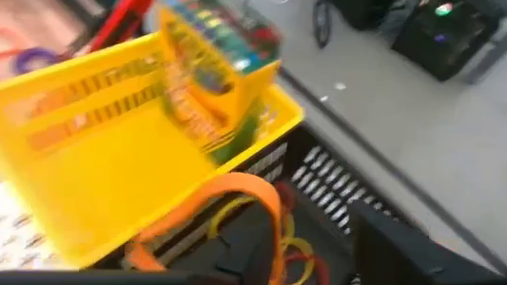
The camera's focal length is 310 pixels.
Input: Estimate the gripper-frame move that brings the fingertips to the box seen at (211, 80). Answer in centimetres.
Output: Left 5.6 cm, up 3.5 cm, forward 8.5 cm
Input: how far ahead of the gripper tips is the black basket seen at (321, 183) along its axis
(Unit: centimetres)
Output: 10.5 cm
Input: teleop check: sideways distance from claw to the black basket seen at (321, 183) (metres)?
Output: Right 0.012 m
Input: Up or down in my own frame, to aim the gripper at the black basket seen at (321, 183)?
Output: Down
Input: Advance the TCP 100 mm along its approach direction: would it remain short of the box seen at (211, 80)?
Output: No
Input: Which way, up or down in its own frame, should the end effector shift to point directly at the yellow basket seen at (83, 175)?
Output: Down
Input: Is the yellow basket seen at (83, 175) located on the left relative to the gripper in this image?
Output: Yes
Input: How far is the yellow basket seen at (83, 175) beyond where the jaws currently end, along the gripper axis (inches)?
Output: 3.5 in
